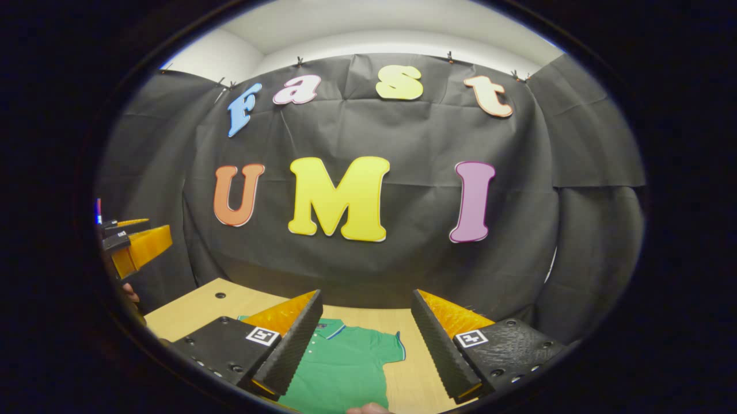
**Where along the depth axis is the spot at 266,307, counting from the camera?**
Around 556 millimetres.

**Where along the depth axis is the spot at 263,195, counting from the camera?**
Around 623 millimetres.

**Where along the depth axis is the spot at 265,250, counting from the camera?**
Around 620 millimetres.

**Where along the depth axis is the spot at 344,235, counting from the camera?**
Around 598 millimetres.

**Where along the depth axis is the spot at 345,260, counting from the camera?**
Around 600 millimetres.

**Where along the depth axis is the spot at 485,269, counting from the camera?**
Around 565 millimetres.

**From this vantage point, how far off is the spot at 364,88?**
635 millimetres, roughly.

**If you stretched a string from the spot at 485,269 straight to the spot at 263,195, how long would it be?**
Looks like 905 millimetres.

